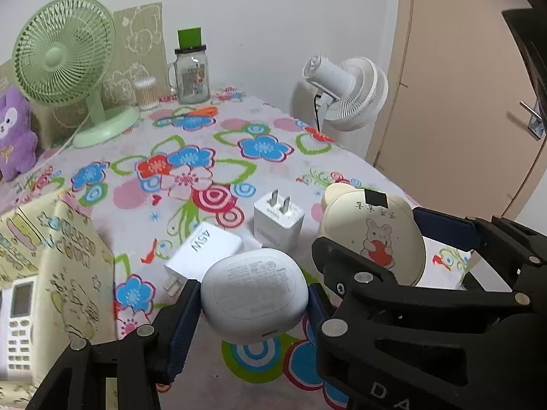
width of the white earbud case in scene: 2.0 inches
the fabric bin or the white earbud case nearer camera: The white earbud case
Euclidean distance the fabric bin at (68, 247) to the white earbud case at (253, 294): 5.0 inches
